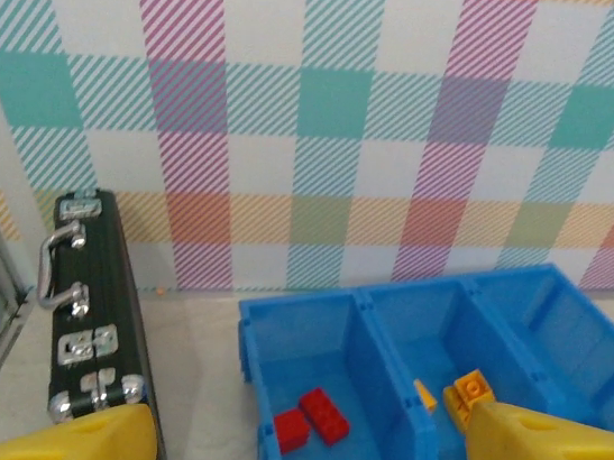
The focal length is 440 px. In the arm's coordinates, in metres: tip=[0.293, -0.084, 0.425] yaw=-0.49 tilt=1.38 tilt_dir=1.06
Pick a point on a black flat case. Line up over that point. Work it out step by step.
Black flat case: pixel (100, 327)
Spot straight below the gripper: below the picture
Gap right in the picture ≈ -0.147 m
Gap up in the picture ≈ 0.196 m
Picture right, in the arm's axes = (cos(yaw), sin(yaw)) = (cos(-0.49), sin(-0.49)) = (0.882, -0.471)
Picture up, in the arm's axes = (-sin(yaw), cos(yaw)) = (0.471, 0.882)
Move = gap right × picture right + gap up × picture up = -0.147 × (0.882, -0.471) + 0.196 × (0.471, 0.882) = (-0.037, 0.242) m
New position = tip + move = (0.293, -0.084) + (-0.037, 0.242) = (0.256, 0.158) m
Length of the move = √((-0.037)² + 0.242²) = 0.245 m
Lined up before moving (within 0.02 m)? 0.245 ≥ 0.02, so no
